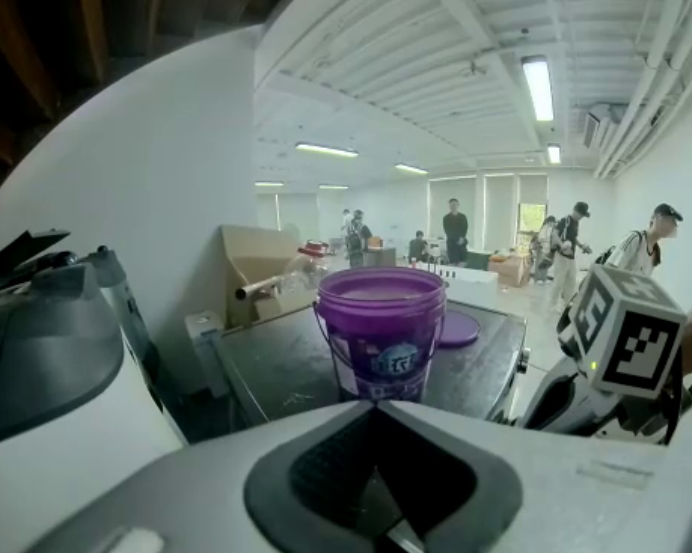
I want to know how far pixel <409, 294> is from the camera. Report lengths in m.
0.328 meters

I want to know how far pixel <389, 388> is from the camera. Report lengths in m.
0.245 meters

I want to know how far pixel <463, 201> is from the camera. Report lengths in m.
4.324 meters

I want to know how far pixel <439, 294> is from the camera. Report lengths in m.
0.236 meters

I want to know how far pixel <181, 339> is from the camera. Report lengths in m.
1.175 meters

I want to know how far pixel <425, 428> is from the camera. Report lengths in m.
0.073 meters

